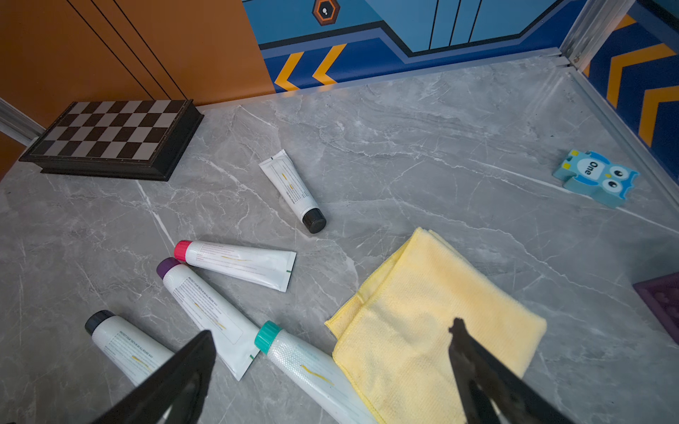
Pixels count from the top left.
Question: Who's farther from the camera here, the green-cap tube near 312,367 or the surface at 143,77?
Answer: the surface at 143,77

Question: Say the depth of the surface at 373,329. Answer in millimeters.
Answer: ~249 millimeters

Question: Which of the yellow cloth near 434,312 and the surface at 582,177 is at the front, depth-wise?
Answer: the yellow cloth near 434,312

